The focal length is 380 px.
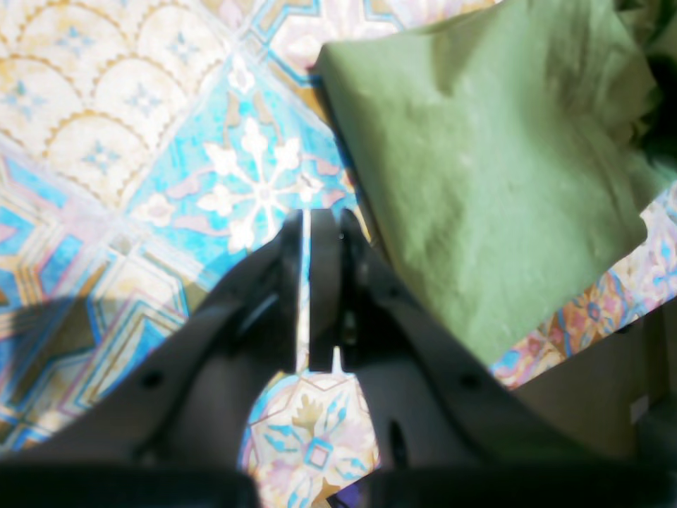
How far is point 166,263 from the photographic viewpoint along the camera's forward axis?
0.507ft

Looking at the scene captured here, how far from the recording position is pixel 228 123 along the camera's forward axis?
0.167 metres

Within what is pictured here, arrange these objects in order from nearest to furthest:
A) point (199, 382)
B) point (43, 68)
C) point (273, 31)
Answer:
point (199, 382), point (43, 68), point (273, 31)

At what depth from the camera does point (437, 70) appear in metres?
0.200

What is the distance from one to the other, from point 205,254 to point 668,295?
433 mm

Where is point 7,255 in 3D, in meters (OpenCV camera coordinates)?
(-0.117, 0.000, 0.128)

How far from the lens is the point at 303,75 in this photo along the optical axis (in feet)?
0.606

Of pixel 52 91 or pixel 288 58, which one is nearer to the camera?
pixel 52 91

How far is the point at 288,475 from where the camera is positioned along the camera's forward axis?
182 millimetres

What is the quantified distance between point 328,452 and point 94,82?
195 mm

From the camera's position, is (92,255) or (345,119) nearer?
(92,255)

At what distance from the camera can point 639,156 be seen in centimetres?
31.1

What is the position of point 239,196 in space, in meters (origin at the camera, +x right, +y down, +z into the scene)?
(-0.045, -0.026, 0.170)

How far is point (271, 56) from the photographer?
0.579 feet

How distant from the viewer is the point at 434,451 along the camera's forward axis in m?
0.063

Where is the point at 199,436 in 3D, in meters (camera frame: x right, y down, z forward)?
(-0.024, 0.031, 0.063)

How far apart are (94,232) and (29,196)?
24mm

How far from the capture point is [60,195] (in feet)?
0.446

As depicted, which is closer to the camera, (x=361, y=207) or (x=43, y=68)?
(x=43, y=68)

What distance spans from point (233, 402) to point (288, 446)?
11.9cm

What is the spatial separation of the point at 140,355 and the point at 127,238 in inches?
1.86

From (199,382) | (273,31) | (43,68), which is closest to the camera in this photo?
(199,382)

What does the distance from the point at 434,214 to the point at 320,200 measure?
2.31 inches
